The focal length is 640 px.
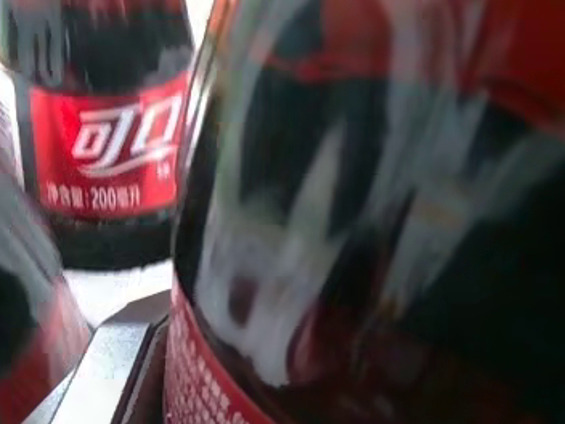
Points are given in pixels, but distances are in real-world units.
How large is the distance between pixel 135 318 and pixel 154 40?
8.9 cm

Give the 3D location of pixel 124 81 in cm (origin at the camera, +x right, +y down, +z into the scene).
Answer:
(-3.6, -3.0, 15.1)

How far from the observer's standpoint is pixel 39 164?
158 mm

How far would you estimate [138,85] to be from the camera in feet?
0.50

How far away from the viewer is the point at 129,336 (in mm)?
77

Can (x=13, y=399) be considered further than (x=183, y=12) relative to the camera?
No

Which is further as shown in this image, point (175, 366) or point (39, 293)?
point (39, 293)

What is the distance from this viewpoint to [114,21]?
14.6 cm

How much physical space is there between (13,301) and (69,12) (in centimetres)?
7.0

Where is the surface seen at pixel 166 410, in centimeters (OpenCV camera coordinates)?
(-1.2, 2.1, 6.8)

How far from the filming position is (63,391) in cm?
7.0

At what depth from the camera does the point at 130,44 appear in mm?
149

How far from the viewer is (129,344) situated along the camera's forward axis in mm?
76

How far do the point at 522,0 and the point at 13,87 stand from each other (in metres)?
0.14

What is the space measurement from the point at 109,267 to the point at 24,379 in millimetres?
65

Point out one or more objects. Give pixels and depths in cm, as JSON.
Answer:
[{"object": "neighbour", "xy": [95, 106], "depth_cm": 15.1}]

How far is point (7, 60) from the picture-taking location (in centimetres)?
14.9

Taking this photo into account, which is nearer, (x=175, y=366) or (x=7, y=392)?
(x=175, y=366)
